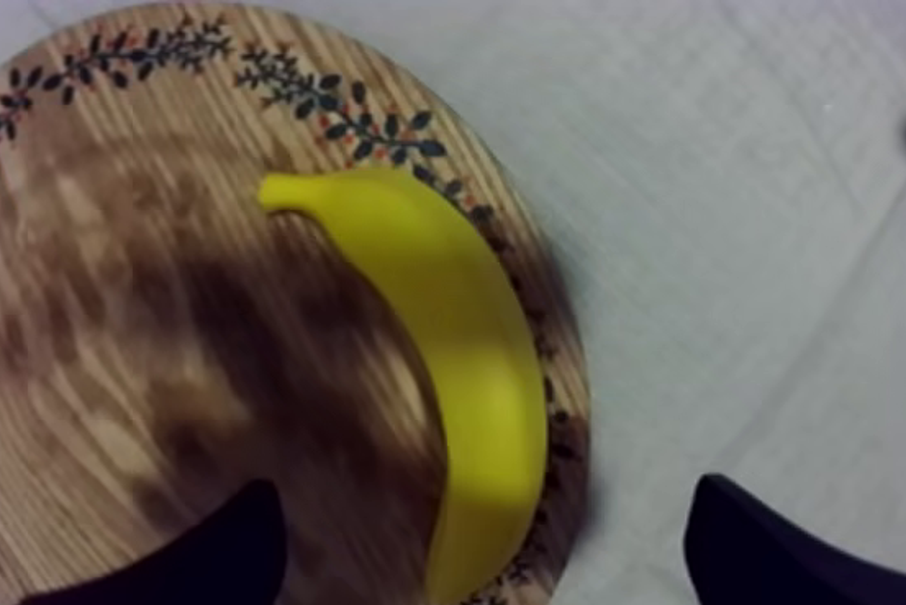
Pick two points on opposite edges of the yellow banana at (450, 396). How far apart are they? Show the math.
True span ≈ 14.3 cm
Endpoints: (353, 169), (517, 553)
Apparent span = sqrt((517 - 353)^2 + (553 - 169)^2) = 418 px
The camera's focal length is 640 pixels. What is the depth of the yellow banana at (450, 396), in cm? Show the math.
Depth = focal length * true span / apparent span = 640 * 14.3 / 418 = 21.9 cm
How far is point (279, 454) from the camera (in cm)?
22.4
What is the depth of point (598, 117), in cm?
22.6
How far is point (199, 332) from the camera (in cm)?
21.8
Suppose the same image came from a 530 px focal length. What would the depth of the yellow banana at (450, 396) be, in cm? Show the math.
Depth = focal length * true span / apparent span = 530 * 14.3 / 418 = 18.1 cm
